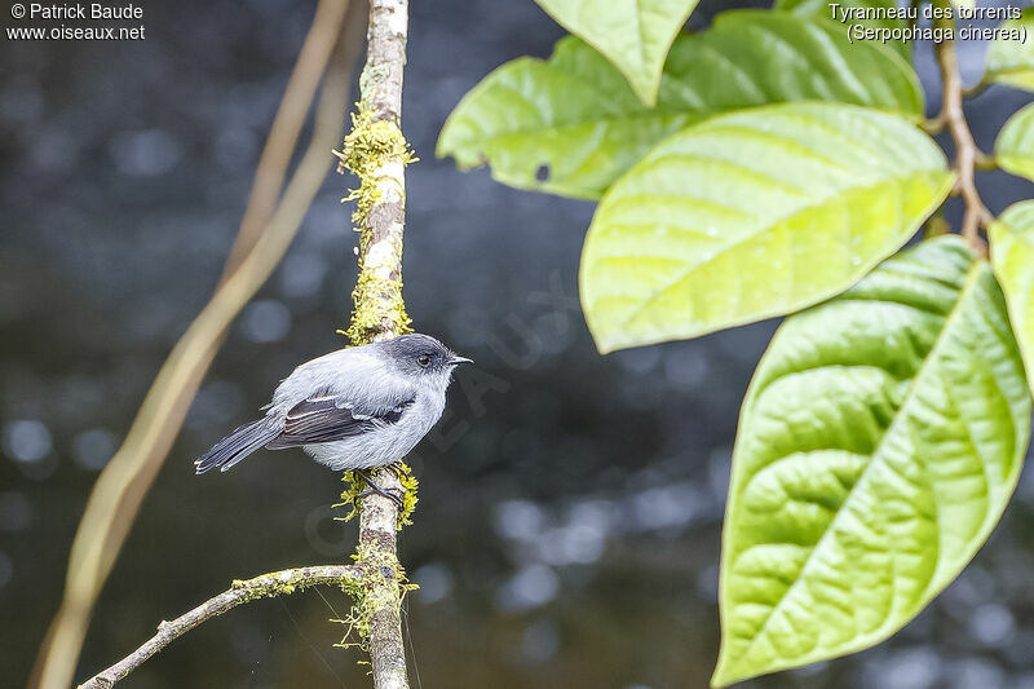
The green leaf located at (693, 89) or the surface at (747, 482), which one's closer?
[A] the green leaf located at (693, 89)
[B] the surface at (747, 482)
B
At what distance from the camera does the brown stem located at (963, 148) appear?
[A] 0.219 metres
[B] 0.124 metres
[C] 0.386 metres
C
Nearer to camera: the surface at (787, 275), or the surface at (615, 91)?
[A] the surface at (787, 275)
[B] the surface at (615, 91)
A
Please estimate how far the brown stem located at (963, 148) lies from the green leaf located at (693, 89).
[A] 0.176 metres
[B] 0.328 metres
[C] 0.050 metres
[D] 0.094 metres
D
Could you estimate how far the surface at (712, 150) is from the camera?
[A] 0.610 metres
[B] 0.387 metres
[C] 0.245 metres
B
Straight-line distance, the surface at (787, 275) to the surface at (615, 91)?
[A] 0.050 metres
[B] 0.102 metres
B
